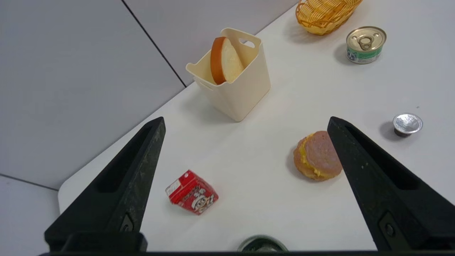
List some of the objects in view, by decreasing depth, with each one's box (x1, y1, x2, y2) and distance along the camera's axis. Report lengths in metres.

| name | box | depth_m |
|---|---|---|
| yellow wicker basket | [296, 0, 362, 35] | 0.511 |
| tin can | [346, 26, 386, 64] | 0.422 |
| cream plastic bin | [186, 28, 271, 122] | 0.413 |
| bread slice | [210, 37, 244, 85] | 0.401 |
| red milk carton | [165, 170, 218, 215] | 0.341 |
| silver coffee capsule | [393, 113, 423, 137] | 0.341 |

